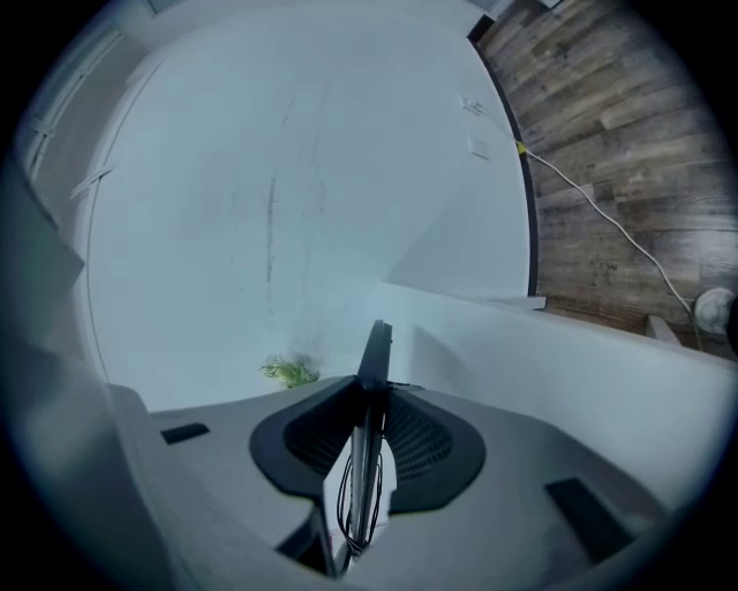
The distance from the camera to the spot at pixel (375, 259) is 50 cm.
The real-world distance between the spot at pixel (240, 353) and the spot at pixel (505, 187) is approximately 120 cm.
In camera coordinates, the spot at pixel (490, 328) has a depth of 14 cm.
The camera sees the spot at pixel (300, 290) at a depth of 46 cm.
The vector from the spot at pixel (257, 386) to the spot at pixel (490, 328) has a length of 63 cm.
